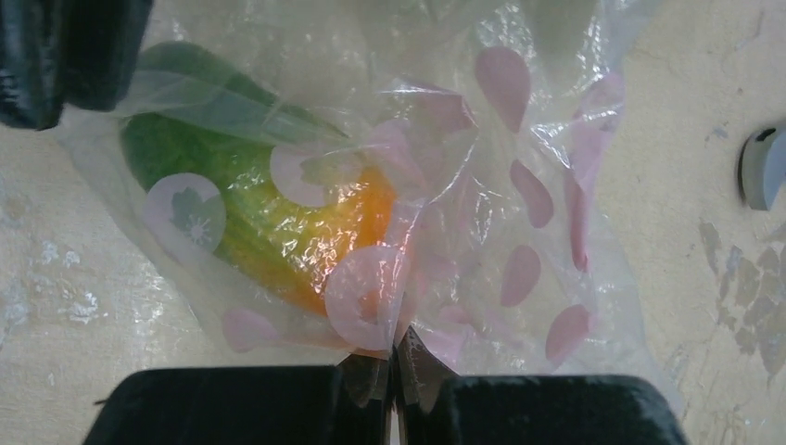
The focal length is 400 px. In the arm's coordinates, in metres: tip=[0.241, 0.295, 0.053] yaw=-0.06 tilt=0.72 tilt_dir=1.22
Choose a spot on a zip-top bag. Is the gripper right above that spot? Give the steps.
Zip-top bag: at (519, 185)
Where the gripper would land: (370, 299)
Error right in the picture ≈ 0.080 m
Error up in the picture ≈ 0.054 m
Picture right, in the arm's axes = (cos(yaw), sin(yaw)) = (cos(-0.06), sin(-0.06)) = (0.998, -0.060)
Picture up, in the arm's axes = (-sin(yaw), cos(yaw)) = (0.060, 0.998)
Move = error right × picture right + error up × picture up = 0.080 × (0.998, -0.060) + 0.054 × (0.060, 0.998) = (0.083, 0.049) m
New position = tip + move = (0.241, 0.295) + (0.083, 0.049) = (0.324, 0.344) m
Distance to move = √(0.083² + 0.049²) = 0.096 m
Lined up (within 0.02 m)? 0.096 ≥ 0.02, so no
